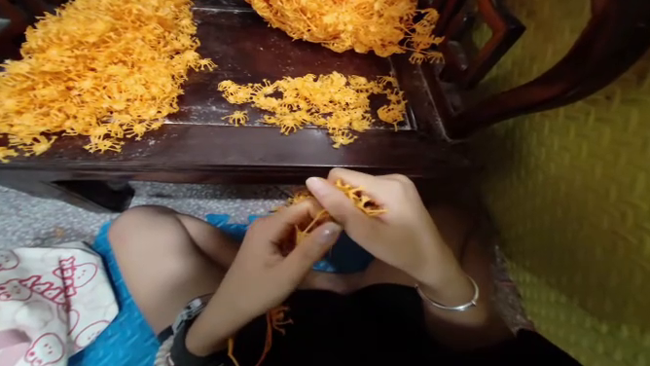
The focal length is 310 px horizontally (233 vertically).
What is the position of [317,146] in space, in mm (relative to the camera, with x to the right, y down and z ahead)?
(-10, -60, 373)

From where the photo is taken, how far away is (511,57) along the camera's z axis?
40.3cm

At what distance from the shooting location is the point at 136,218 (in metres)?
0.537

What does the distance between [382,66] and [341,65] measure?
0.067m

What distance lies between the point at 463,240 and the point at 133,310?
1.916 feet

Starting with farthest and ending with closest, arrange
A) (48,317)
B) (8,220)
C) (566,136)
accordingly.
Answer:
(8,220), (48,317), (566,136)

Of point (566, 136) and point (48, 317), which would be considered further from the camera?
point (48, 317)

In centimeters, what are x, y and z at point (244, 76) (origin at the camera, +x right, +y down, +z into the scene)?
(-12.0, -20.7, 42.4)

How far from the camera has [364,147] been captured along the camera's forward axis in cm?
38.0

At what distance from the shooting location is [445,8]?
0.375m

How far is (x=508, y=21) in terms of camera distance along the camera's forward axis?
27.3 centimetres

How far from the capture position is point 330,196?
20.2 centimetres

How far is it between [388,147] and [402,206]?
0.194 metres

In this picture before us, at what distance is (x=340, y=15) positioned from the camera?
0.385 m

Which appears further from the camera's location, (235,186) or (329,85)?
(235,186)

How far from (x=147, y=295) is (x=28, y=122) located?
346 millimetres

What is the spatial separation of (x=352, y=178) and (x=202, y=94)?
313 millimetres

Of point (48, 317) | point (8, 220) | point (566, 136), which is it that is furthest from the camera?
point (8, 220)

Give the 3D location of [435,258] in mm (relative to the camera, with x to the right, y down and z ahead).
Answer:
(72, 64, 219)

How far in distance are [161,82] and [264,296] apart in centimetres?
32.8

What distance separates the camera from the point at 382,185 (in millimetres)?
207

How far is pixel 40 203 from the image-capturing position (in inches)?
25.42
